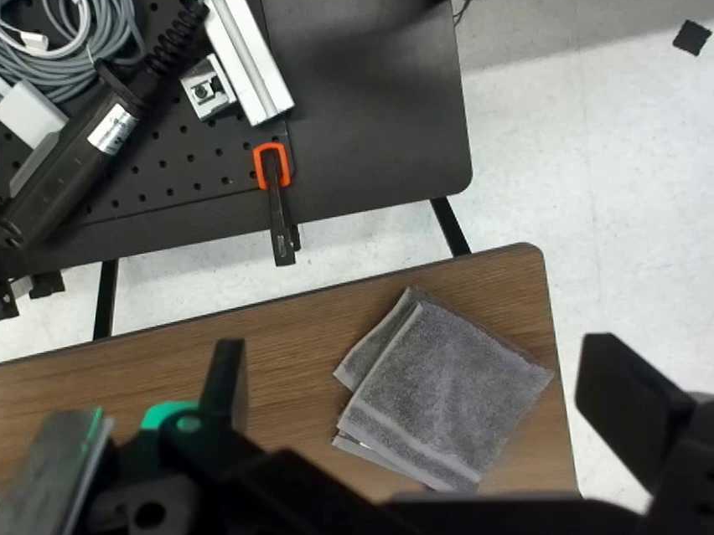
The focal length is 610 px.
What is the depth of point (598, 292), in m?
1.33
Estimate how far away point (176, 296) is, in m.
1.38
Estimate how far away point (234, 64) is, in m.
0.57
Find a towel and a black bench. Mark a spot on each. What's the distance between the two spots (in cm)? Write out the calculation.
Towel: at (446, 392), depth ≈ 64.2 cm
Black bench: at (378, 98), depth ≈ 59.4 cm
Offset in the image plane ≈ 30.2 cm
Depth offset = 64.2 - 59.4 = 4.8 cm
Total distance = √(offset in the image plane² + depth offset²) = √(30.2² + 4.8²) = 30.6 cm
